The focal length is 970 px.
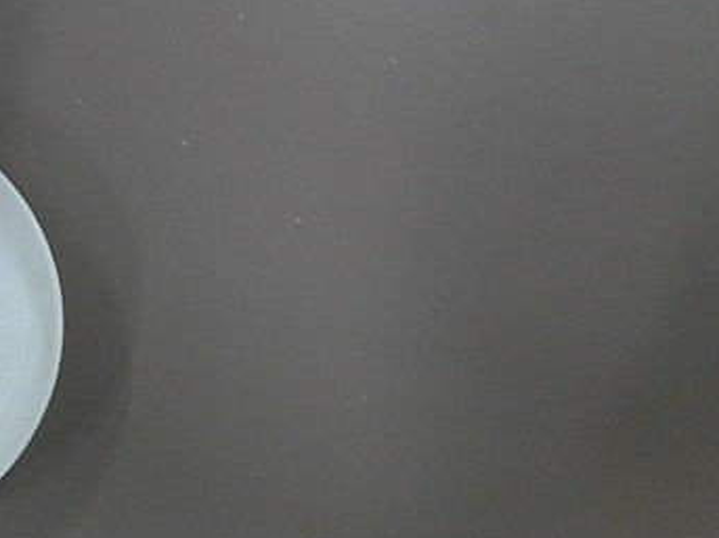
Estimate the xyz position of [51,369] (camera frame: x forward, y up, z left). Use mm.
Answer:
(423, -45, 137)

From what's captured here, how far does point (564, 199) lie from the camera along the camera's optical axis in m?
0.509

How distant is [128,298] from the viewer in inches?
17.98

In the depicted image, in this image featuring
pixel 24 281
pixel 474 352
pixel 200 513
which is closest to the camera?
pixel 24 281

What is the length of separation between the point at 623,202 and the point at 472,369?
11.8cm

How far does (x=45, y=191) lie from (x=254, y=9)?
5.35 inches

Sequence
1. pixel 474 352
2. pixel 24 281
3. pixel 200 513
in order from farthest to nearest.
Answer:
pixel 474 352, pixel 200 513, pixel 24 281

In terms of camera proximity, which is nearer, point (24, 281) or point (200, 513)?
point (24, 281)

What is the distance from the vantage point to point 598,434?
1.680ft

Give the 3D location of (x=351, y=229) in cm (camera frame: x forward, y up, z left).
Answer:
(48.2, 2.0, 0.4)

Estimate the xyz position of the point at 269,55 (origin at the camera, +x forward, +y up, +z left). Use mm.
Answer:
(473, 106, 44)

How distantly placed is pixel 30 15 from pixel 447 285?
0.243 meters

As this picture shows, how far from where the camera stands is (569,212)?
50.9 cm

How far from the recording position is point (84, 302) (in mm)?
452

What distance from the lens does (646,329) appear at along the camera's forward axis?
51.9 centimetres

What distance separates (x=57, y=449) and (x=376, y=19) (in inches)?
10.29

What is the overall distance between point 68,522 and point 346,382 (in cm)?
14.9

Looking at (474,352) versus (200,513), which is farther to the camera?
(474,352)

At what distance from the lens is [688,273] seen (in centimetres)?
52.4

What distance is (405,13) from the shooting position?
19.29 inches

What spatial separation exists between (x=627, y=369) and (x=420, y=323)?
4.45 inches

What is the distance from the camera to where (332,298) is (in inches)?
18.89

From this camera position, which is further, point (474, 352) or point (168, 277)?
point (474, 352)
